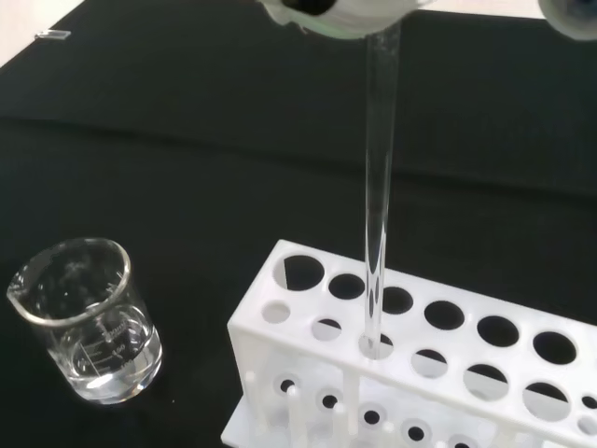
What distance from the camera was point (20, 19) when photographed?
32.69 inches

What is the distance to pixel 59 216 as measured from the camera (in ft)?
1.717

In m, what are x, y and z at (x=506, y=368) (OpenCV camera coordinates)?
(0.104, 0.073, 0.292)

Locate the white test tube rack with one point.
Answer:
(420,374)

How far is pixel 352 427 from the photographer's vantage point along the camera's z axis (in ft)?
1.129

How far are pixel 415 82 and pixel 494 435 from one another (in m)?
0.447

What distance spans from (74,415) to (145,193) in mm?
222

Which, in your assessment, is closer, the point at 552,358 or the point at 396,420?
the point at 552,358

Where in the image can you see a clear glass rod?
[380, 196]

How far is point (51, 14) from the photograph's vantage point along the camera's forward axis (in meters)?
0.835

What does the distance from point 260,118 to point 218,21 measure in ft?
0.811

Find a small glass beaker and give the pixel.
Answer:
(87, 316)

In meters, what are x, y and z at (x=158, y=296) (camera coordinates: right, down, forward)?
(-0.112, 0.056, 0.449)

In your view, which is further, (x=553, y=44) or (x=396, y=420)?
(x=553, y=44)

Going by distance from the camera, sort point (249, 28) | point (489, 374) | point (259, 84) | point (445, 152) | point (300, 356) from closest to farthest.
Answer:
point (300, 356), point (489, 374), point (445, 152), point (259, 84), point (249, 28)

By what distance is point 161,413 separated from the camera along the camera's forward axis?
379 mm

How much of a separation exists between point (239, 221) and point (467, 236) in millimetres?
196

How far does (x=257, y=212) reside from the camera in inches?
20.09

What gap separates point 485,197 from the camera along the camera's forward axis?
0.506 meters

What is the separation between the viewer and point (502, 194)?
50.8 centimetres
